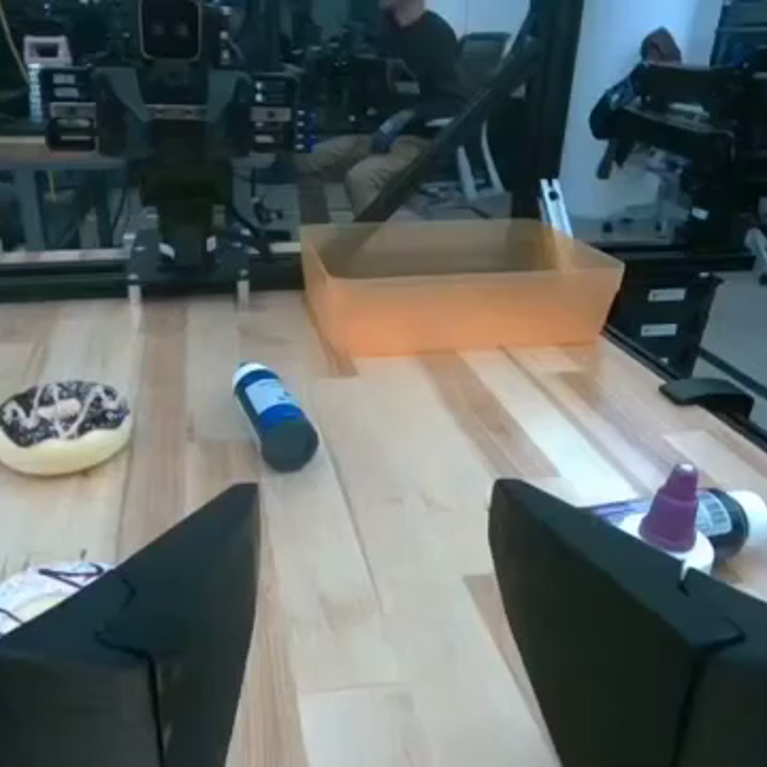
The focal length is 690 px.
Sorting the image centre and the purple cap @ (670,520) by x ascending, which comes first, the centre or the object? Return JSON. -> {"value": "the centre"}
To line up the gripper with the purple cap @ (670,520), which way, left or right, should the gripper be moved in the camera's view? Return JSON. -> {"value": "right"}
